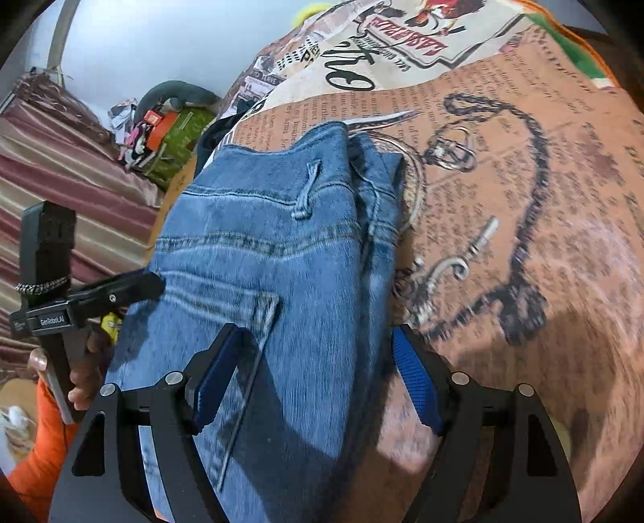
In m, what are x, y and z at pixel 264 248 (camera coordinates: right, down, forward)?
(-0.028, -0.010, 0.138)

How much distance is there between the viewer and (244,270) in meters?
0.132

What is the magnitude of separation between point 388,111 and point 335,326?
0.718 feet

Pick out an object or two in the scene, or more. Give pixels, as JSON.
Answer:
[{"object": "striped cloth", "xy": [60, 169]}]

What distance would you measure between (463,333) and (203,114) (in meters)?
1.912

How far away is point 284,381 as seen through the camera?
10.1 cm

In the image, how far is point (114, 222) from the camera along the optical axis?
1.309m

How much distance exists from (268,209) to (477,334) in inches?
5.43

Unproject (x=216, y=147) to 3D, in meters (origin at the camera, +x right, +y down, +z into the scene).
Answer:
(-0.140, -0.171, 0.305)

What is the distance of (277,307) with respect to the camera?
0.386ft

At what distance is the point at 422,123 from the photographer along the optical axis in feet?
0.584

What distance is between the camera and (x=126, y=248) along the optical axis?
53.42 inches

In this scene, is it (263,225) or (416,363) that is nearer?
(416,363)

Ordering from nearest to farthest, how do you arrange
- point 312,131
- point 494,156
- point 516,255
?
point 516,255 < point 494,156 < point 312,131

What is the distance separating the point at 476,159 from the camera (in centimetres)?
12.4

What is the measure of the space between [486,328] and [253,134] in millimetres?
302

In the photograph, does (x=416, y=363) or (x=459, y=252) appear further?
(x=459, y=252)

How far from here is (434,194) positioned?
14.4 centimetres
